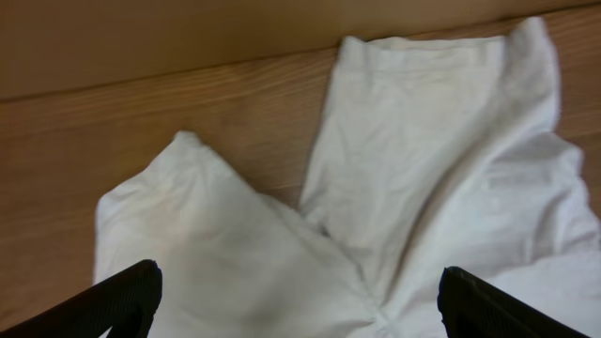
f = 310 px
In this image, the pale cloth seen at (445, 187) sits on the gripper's right.
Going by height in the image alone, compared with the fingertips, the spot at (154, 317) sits lower.
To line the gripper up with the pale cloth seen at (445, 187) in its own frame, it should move 17 centimetres right and 10 centimetres down.
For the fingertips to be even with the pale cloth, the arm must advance 23 centimetres.
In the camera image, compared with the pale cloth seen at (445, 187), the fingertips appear lower.
